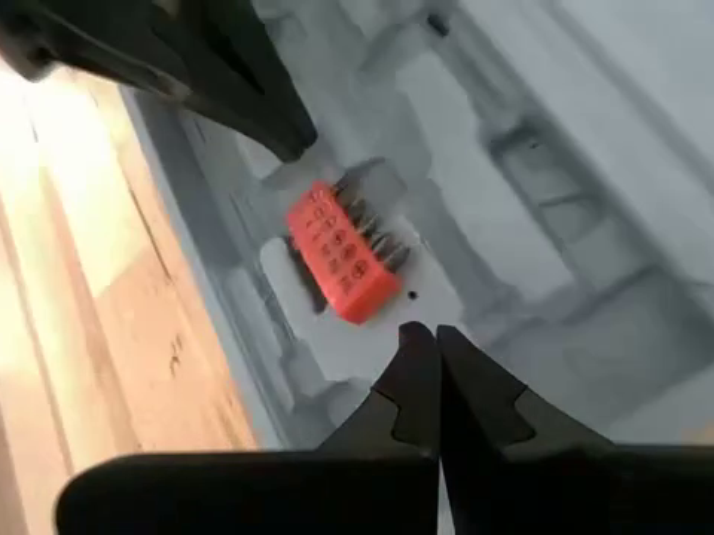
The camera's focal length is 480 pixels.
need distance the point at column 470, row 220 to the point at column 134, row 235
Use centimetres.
Estimated: 15.8 centimetres.
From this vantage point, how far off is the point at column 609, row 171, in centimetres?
About 11.5 centimetres.
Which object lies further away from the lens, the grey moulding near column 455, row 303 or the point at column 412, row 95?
It would be the point at column 412, row 95.
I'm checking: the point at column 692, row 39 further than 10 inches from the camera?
No
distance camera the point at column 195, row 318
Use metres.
Somewhere near 0.197 metres.
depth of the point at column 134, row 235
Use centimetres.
I'd say 22.2 centimetres.
